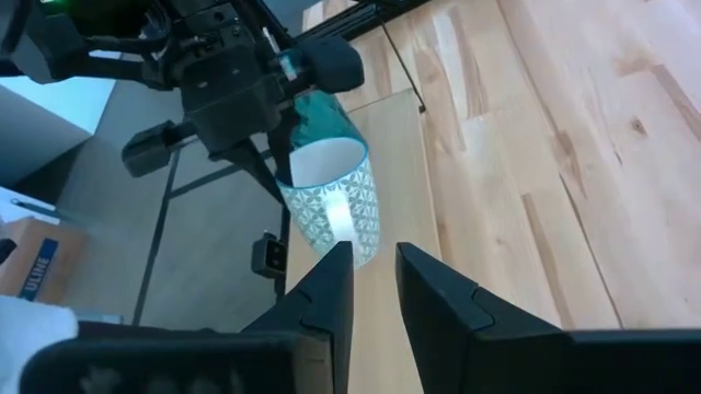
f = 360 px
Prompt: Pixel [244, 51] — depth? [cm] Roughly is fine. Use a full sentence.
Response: Looking through the camera, pixel [244, 51] is about 22 centimeters away.

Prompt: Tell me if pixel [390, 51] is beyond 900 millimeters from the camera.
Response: no

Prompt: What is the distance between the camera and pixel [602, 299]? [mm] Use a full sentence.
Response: Along the camera's viewing axis, pixel [602, 299] is 322 millimeters out.

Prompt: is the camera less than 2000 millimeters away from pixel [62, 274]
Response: no

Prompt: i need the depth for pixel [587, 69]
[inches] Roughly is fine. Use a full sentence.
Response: The distance between the lens and pixel [587, 69] is 17 inches.

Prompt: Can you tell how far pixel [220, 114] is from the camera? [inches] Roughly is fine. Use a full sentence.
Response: Seen from the camera, pixel [220, 114] lies at a depth of 8 inches.

